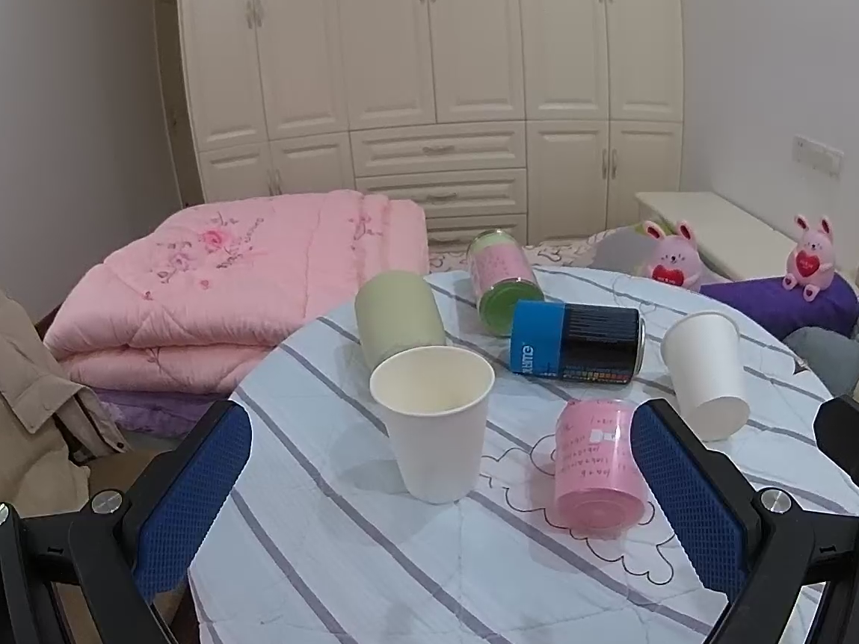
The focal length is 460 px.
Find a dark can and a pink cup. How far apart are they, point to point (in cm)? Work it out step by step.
Dark can: pixel (558, 340), depth ≈ 36.0 cm
Pink cup: pixel (599, 482), depth ≈ 21.9 cm
Offset in the image plane ≈ 5.9 cm
Depth offset = 36.0 - 21.9 = 14.1 cm
Total distance = √(offset in the image plane² + depth offset²) = √(5.9² + 14.1²) = 15.3 cm
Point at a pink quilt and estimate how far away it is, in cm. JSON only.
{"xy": [188, 306], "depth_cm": 85.4}
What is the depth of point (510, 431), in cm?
33.1
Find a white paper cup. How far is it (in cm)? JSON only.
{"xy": [429, 391], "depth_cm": 29.4}
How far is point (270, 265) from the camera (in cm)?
105.9
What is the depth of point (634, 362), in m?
0.34
